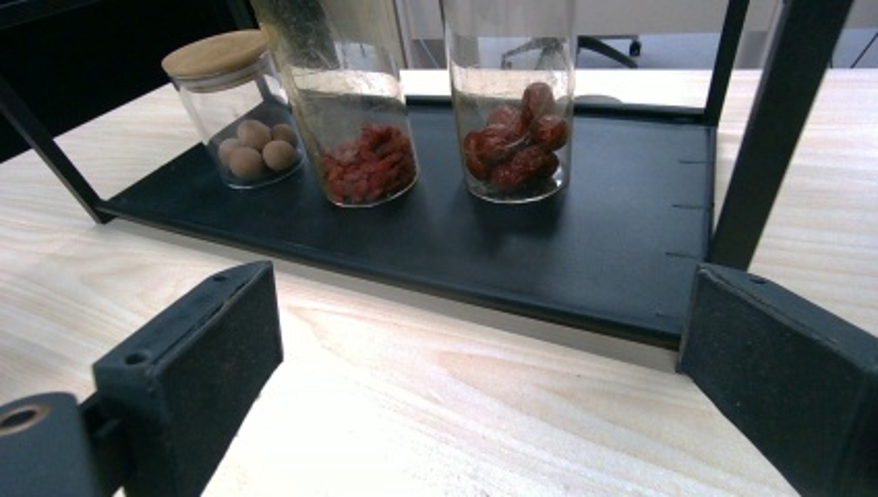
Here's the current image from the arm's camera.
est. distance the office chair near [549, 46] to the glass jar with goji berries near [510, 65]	1.9 cm
